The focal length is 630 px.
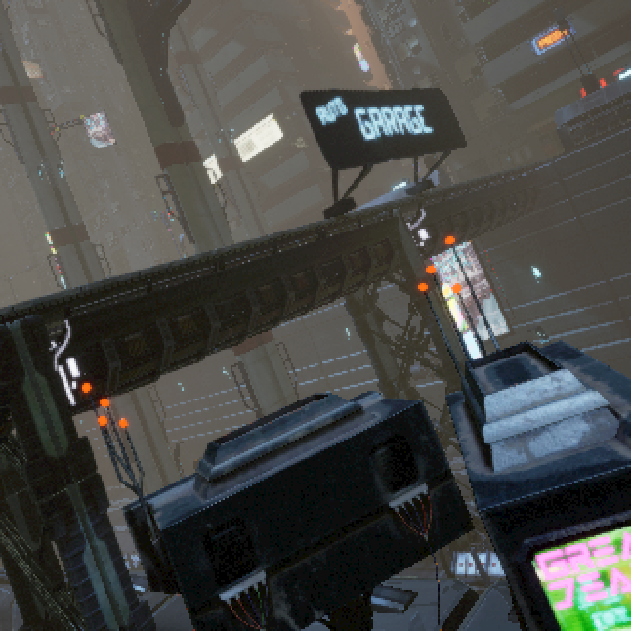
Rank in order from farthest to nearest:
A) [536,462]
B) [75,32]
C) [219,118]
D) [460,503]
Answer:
[75,32] > [219,118] > [460,503] > [536,462]

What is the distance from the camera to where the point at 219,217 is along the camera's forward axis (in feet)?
93.2

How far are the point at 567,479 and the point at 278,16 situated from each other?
5878cm

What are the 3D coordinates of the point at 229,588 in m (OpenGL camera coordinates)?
(-0.74, -2.19, -5.31)

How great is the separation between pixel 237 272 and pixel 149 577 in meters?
8.81

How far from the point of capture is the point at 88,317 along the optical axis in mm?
10970

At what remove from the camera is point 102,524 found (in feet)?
35.9

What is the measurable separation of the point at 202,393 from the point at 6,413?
4054cm

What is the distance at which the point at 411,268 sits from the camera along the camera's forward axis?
20854mm

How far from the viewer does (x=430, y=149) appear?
59.2ft

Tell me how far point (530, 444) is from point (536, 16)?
4044 cm

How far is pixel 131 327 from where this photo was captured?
1222 centimetres

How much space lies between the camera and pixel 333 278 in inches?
686

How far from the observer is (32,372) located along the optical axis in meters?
10.6

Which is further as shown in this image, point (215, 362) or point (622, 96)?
point (215, 362)

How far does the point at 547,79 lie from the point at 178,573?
39958 mm

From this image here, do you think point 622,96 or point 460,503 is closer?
point 460,503

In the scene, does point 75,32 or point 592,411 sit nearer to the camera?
point 592,411

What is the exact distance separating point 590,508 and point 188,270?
1215cm

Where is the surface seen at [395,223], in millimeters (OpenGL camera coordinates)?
(2391, 2973, -19747)

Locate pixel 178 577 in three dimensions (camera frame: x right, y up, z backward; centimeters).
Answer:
(-113, -206, -517)

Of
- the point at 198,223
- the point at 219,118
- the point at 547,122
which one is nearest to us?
the point at 198,223

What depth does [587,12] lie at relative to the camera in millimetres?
35842
